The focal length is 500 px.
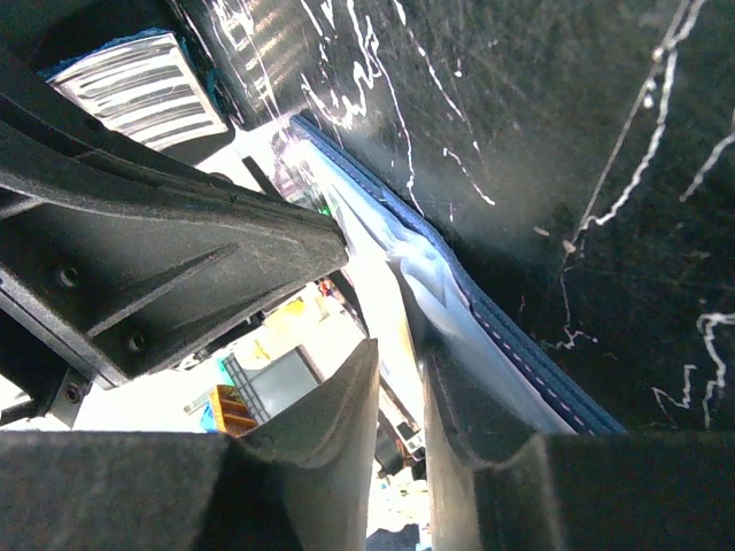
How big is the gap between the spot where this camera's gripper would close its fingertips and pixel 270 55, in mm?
94

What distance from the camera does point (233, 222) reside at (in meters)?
0.148

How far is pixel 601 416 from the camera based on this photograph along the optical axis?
0.085 m

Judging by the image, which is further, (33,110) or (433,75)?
(33,110)

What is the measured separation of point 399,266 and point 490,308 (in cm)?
3.2

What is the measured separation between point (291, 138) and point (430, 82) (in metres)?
0.137

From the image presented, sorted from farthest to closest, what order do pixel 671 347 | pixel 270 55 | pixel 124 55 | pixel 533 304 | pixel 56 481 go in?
pixel 124 55, pixel 270 55, pixel 533 304, pixel 671 347, pixel 56 481

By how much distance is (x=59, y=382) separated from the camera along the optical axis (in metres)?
0.151

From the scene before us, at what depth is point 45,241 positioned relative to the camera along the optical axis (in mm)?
140

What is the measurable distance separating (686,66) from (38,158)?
5.51 inches

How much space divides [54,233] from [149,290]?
2.8 centimetres

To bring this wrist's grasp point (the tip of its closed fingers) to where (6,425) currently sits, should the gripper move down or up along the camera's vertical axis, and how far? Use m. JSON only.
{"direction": "down", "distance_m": 0.022}

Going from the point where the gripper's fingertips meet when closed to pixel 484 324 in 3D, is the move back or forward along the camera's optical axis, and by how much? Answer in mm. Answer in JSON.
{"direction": "back", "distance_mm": 45}

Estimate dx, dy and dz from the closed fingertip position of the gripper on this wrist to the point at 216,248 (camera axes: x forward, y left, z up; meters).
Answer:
(0.006, 0.055, 0.029)

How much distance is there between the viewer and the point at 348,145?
0.436ft

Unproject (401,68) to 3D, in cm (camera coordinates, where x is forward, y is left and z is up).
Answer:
(7.9, -0.5, 3.3)

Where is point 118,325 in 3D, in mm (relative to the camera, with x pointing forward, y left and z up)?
(160, 77, -16)

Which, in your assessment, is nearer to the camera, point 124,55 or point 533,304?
point 533,304

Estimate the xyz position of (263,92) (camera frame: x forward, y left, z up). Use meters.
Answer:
(0.196, 0.040, 0.071)

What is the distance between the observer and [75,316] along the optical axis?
146 mm

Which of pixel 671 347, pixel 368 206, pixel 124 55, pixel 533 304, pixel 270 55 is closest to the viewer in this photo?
pixel 671 347

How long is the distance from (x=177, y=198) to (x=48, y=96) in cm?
4.6

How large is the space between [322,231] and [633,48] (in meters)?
0.128

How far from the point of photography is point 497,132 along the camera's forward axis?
6.5cm

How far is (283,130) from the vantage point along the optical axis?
207 mm

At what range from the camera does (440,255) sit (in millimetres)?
110

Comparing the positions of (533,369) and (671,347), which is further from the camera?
(533,369)
